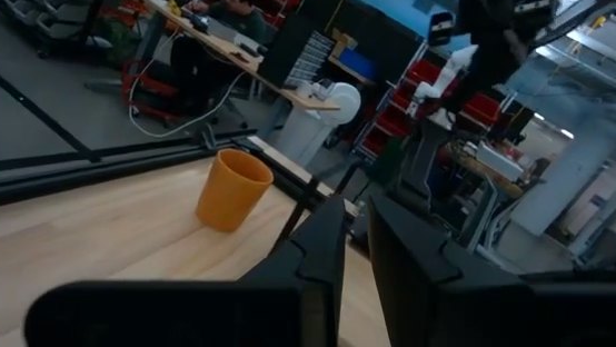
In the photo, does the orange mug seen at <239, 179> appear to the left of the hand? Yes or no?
Yes
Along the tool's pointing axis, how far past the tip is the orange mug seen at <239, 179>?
13.8 inches ahead.
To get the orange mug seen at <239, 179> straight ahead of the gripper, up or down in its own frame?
The gripper should go down.
